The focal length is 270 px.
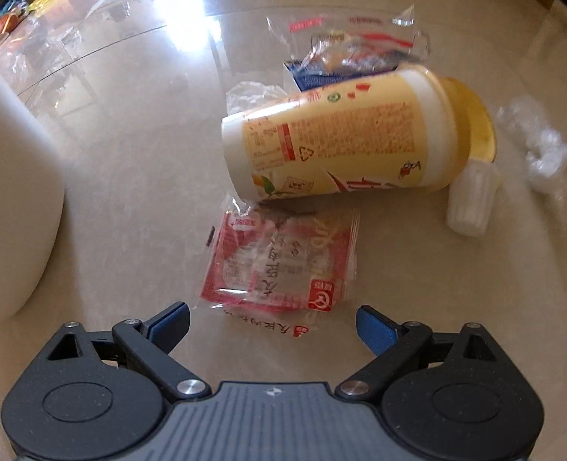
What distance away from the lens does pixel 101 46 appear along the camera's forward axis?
10.40 inches

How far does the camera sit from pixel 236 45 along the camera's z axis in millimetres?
225

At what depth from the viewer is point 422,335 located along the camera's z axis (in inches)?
3.07

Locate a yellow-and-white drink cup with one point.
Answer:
[342,144]

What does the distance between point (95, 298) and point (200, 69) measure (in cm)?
20.9

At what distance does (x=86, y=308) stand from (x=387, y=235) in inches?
7.73

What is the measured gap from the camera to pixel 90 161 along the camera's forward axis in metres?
0.18

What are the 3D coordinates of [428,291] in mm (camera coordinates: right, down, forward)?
(84, 34, 141)

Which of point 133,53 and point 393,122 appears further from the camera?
point 133,53

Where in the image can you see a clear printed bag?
(353, 39)

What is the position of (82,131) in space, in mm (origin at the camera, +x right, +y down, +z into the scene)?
(-189, -97, 199)

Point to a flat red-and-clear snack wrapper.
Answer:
(279,267)

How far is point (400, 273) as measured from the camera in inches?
5.67

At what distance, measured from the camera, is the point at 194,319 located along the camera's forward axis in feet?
0.46

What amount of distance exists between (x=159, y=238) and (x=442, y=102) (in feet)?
0.58

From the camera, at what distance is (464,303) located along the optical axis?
138 millimetres

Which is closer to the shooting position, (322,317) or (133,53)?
(322,317)

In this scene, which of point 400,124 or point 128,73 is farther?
point 128,73

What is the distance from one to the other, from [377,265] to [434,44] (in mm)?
278

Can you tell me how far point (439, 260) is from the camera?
0.481 ft
